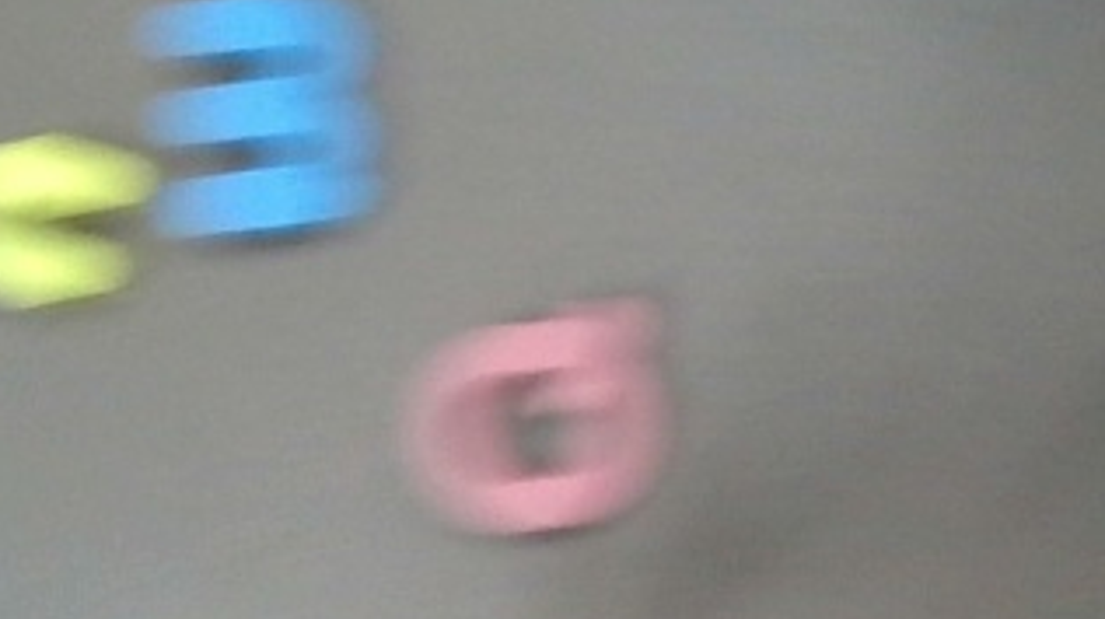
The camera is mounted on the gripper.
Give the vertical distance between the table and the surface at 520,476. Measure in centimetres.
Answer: around 0.0 centimeters
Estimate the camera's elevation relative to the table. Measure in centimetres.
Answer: around 21.5 centimeters
